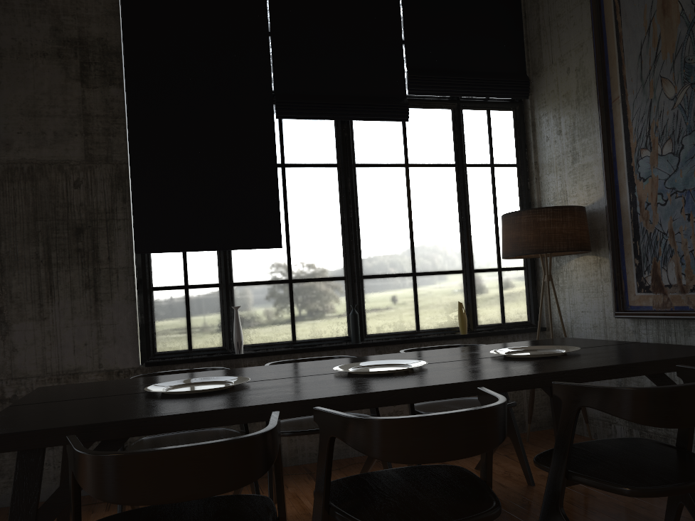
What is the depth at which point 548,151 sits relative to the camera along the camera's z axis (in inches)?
241

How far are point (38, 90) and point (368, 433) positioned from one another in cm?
427

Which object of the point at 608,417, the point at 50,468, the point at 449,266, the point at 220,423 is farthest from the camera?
the point at 449,266

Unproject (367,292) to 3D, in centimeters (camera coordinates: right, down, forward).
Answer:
(18, 30, 580)

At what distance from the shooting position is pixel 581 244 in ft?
17.1

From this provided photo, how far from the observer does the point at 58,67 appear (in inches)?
201

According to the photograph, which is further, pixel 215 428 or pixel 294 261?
pixel 294 261

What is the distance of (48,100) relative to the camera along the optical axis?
16.6 feet

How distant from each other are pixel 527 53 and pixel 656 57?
1820mm

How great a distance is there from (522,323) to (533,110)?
2129mm

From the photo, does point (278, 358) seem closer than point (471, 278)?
Yes

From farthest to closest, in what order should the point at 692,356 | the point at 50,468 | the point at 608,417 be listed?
1. the point at 608,417
2. the point at 50,468
3. the point at 692,356

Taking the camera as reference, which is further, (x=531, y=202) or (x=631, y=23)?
(x=531, y=202)

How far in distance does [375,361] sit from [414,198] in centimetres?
260

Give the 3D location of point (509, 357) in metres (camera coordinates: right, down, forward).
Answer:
(0.95, 0.57, 3.66)

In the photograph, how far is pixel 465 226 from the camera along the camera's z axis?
6101 millimetres

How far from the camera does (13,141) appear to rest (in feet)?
16.3

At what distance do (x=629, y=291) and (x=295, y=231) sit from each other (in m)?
2.84

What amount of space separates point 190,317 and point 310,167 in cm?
170

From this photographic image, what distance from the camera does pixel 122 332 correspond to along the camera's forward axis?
16.6 ft

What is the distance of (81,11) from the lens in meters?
5.18

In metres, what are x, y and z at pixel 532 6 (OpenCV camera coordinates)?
(1.82, -2.51, 6.30)

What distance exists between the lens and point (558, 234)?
5.17m
